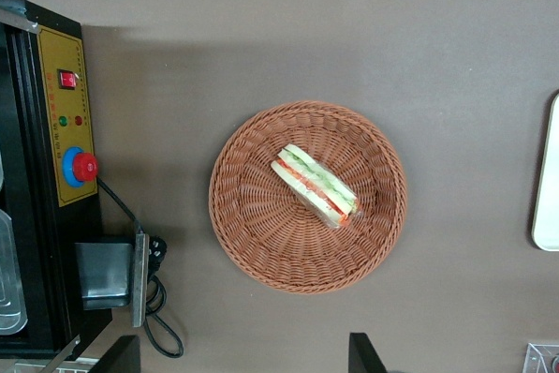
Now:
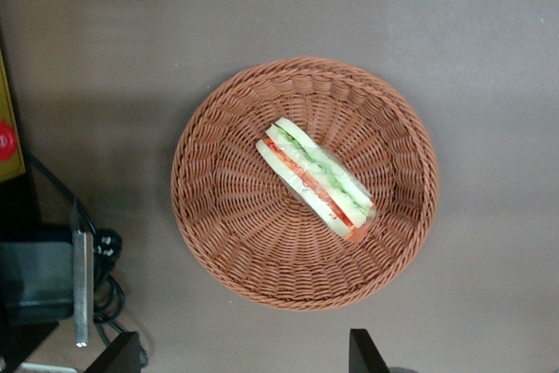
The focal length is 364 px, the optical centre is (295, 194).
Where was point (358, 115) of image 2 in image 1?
[344, 141]
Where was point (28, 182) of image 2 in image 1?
[98, 201]
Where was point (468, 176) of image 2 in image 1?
[432, 184]
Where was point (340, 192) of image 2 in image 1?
[333, 191]
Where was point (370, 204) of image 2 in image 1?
[354, 198]
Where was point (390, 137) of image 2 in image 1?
[369, 155]
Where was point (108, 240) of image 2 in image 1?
[156, 244]
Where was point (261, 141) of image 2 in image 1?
[275, 162]
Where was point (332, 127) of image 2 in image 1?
[326, 150]
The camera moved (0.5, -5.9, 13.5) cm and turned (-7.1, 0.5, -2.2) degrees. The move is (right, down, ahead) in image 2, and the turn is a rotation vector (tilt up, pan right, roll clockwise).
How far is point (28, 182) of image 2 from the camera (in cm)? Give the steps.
Same point in image 1: (98, 201)
Lens distortion: small
Without the rotation = (98, 201) rotated by (7.1, -0.5, 2.2) degrees = (93, 148)
Parallax in x = 93 - 28 = 65 px
Pixels from centre = 93 - 295 = -202 px
Depth = (focal length × move right - pixels from centre × move ahead) / parallax = (364 × 0.5 - (-202) × 13.5) / 65 = (182 - (-2727)) / 65 = 2909 / 65 = 44.8 cm
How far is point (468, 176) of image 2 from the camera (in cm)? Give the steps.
Same point in image 1: (432, 184)
Lens distortion: small
Without the rotation = (432, 184) rotated by (7.1, -0.5, 2.2) degrees = (431, 144)
Parallax in x = 431 - 468 = -37 px
Pixels from centre = 431 - 295 = 136 px
Depth = (focal length × move right - pixels from centre × move ahead) / parallax = (364 × 0.5 - 136 × 13.5) / (-37) = (182 - 1836) / (-37) = -1654 / (-37) = 44.7 cm
